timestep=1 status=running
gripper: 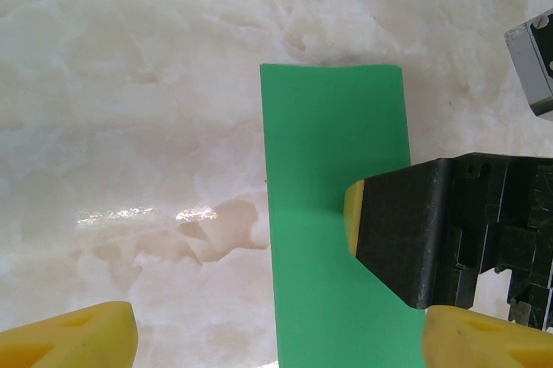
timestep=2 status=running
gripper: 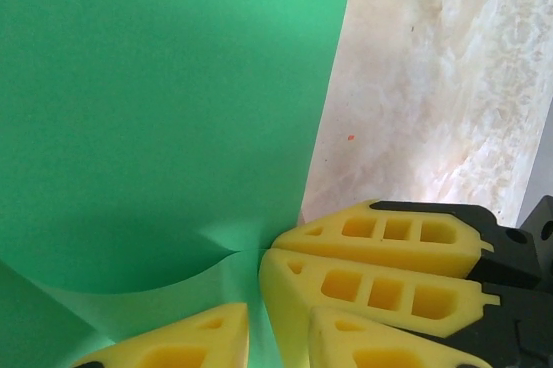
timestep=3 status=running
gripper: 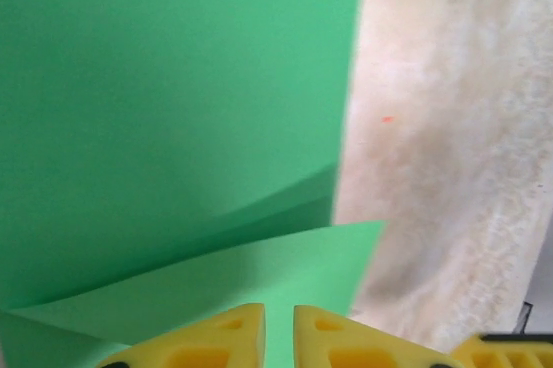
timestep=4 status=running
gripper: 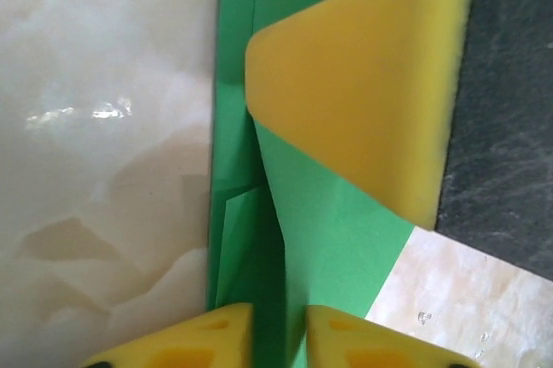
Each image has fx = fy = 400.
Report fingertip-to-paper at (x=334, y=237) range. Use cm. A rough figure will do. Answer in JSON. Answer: {"answer_cm": 3}
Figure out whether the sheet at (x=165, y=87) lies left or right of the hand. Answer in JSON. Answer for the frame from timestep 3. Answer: {"answer": "left"}
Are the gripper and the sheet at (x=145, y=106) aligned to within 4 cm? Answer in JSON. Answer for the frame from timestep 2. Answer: {"answer": false}
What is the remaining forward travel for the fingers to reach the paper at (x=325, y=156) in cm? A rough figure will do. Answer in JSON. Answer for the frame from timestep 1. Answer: {"answer_cm": 14}
